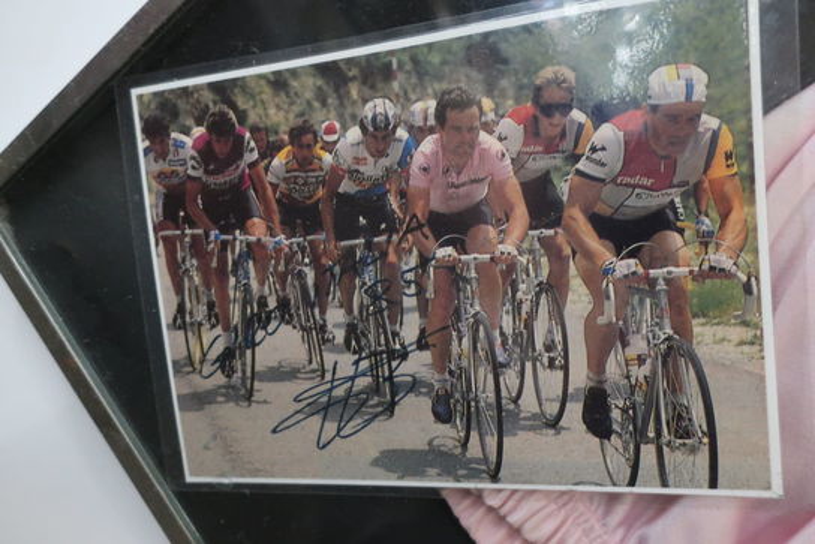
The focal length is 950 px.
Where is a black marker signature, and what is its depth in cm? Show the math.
Pixel: (345, 400)
Endpoints: (273, 433), (448, 327)
Size in the image = sqrt((448 - 273)^2 + (433 - 327)^2) = 205 px
Actual size: about 8.0 cm
Distance = focal length * actual size / size in the image = 950 * 8.0 / 205 = 37.1 cm
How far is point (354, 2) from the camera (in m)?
0.347
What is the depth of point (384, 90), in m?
0.345
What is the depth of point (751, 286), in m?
0.322
